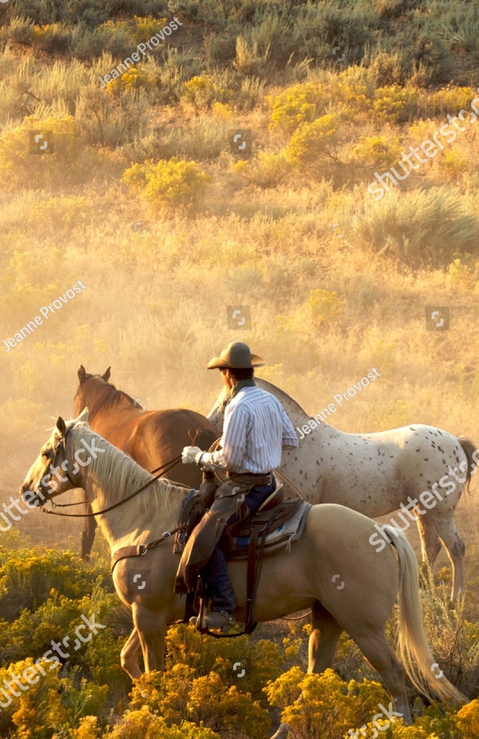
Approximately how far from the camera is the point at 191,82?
4172 centimetres

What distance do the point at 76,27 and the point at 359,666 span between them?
113 ft

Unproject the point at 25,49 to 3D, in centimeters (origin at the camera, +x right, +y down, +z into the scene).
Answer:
(-517, -775, 4643)

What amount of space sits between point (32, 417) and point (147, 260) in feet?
24.7

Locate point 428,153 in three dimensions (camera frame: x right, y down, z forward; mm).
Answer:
(3629, -4136, 36873)

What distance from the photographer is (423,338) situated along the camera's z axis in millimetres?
26902

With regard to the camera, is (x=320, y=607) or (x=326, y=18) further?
(x=326, y=18)

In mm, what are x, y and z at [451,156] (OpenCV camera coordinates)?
(3950, -3966, 35752)

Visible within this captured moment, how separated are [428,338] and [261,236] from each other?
5.70 meters

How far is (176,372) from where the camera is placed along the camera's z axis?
2595 cm

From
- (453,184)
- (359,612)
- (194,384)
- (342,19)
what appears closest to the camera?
(359,612)

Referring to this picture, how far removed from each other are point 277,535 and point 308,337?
14.9 metres

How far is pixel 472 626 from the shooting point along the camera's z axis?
49.1ft

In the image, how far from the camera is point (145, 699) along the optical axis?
477 inches

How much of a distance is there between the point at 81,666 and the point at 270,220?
1929 centimetres

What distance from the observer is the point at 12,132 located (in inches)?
1429

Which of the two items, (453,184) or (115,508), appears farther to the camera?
(453,184)

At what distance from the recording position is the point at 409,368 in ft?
84.9

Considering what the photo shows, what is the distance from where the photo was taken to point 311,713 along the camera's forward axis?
11.7 metres

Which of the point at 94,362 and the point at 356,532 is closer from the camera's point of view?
the point at 356,532

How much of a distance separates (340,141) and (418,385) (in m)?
13.5

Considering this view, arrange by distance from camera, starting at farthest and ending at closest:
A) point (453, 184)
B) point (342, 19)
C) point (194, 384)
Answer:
point (342, 19) → point (453, 184) → point (194, 384)

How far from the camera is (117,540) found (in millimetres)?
13232
